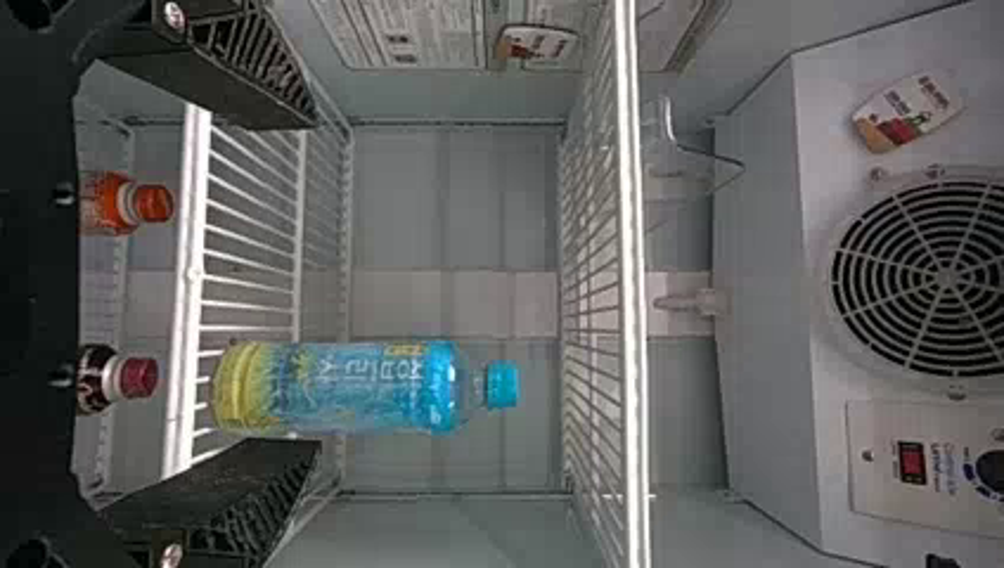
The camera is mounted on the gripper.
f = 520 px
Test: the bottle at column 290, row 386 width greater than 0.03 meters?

Yes.

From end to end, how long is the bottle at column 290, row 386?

~0.205 meters.

